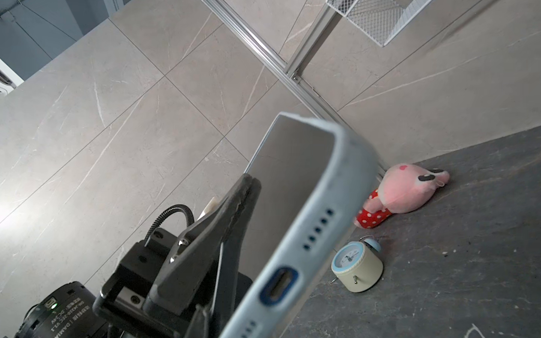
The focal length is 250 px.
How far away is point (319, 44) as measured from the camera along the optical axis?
72.1 centimetres

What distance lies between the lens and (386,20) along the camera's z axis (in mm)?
509

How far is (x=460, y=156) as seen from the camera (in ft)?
2.058

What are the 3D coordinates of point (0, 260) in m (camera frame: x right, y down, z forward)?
(-0.648, 0.206, 0.492)

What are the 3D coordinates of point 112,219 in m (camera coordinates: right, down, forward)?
(-0.416, 0.124, 0.596)

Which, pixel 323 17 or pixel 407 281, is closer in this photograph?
pixel 407 281

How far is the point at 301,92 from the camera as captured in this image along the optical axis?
84.3 cm

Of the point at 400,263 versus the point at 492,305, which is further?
the point at 400,263

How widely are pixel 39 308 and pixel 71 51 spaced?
2.521 ft

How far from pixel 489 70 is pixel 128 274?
26.14 inches

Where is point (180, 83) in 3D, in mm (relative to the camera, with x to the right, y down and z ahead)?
(-278, -243, 737)

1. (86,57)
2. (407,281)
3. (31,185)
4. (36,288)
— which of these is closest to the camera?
(407,281)

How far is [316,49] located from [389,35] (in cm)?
27.5

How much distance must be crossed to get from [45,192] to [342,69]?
843 mm

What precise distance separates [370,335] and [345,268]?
10.9cm

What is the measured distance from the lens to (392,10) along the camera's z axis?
521 mm

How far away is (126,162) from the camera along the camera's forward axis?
63.8 centimetres

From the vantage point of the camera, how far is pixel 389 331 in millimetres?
419

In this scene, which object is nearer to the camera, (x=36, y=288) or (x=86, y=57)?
(x=36, y=288)

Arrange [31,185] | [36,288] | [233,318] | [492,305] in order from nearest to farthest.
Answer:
[233,318]
[492,305]
[36,288]
[31,185]

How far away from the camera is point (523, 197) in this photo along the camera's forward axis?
0.443m

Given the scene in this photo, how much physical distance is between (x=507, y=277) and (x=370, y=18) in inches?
16.36

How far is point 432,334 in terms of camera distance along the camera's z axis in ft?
1.226
